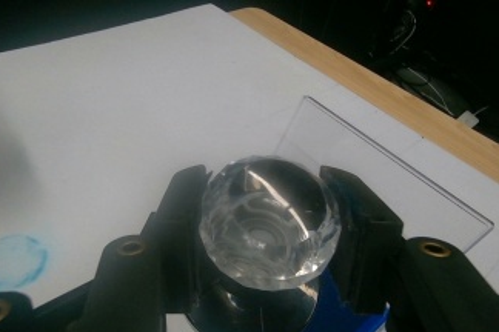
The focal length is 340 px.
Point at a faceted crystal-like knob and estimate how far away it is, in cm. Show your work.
Position in the image: (270, 226)
Edges: (202, 218), (339, 229)
Size in pixels = √((339 - 202)² + (229 - 218)²) = 137 px
True size ≈ 3.4 cm
Depth = focal length × true size / size in pixels = 340 × 3.4 / 137 = 8.4 cm
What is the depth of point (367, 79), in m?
0.467
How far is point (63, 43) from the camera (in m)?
0.432
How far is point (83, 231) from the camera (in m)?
0.256
